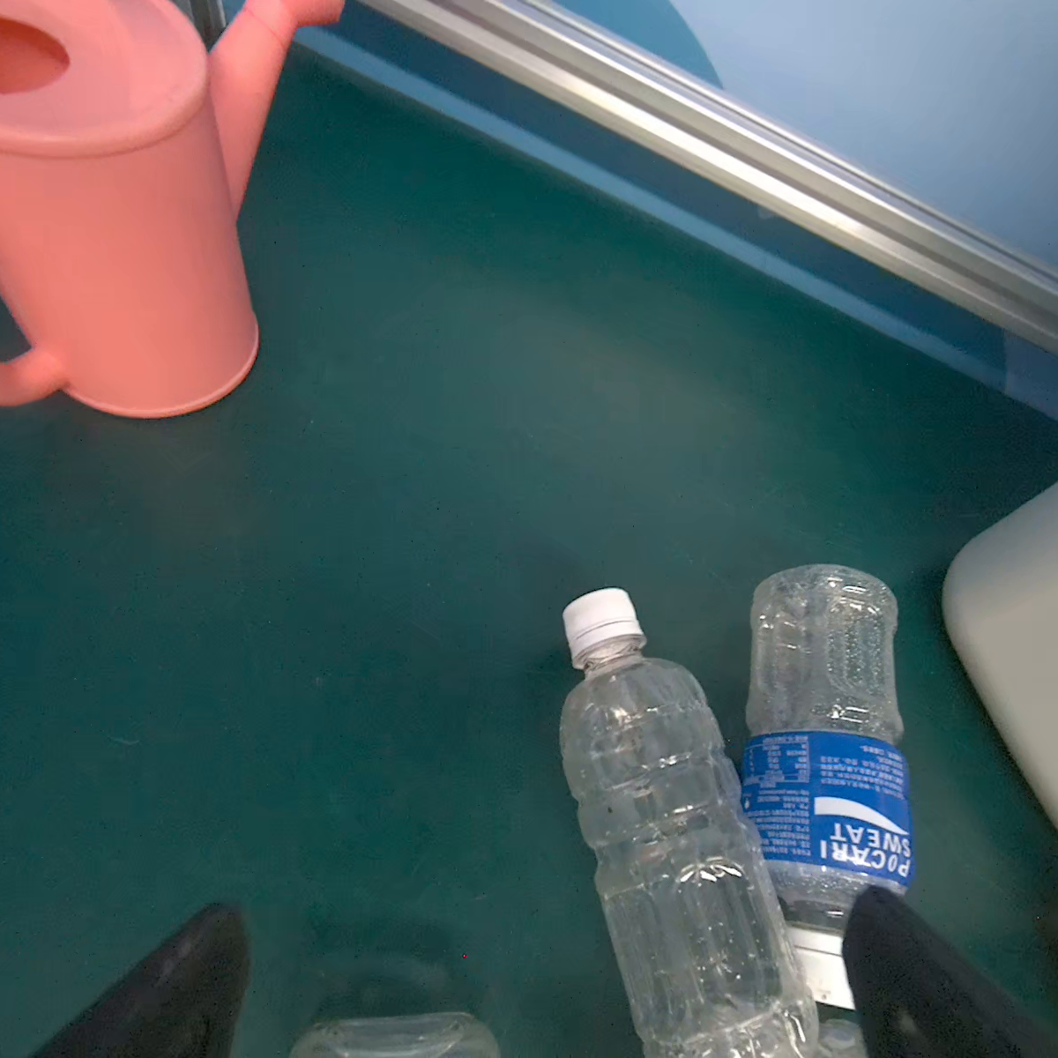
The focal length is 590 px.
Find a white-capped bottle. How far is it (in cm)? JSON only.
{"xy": [719, 1001], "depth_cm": 18.2}
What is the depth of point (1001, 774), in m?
0.306
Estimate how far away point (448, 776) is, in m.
0.241
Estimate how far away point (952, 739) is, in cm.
30.8
